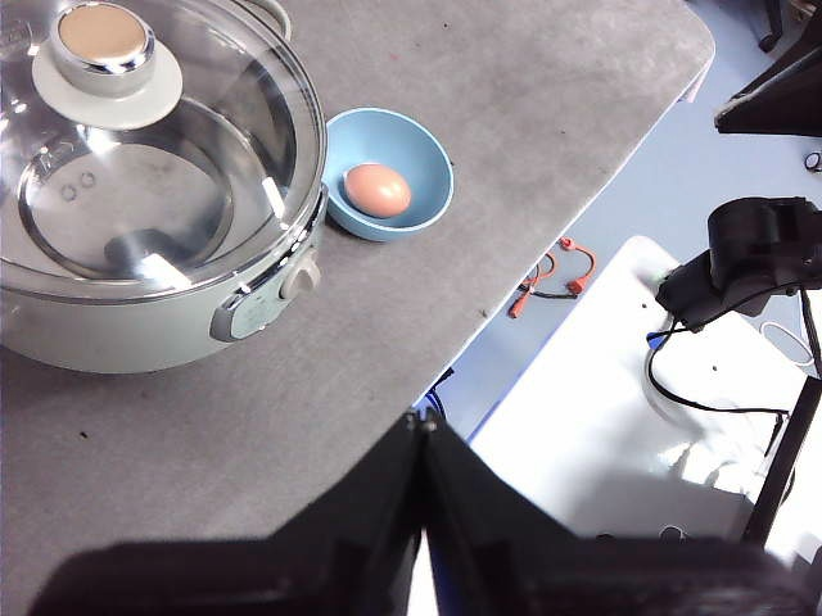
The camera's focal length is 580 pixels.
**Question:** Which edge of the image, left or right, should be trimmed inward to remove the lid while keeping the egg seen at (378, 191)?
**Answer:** left

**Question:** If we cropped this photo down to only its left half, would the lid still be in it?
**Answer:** yes

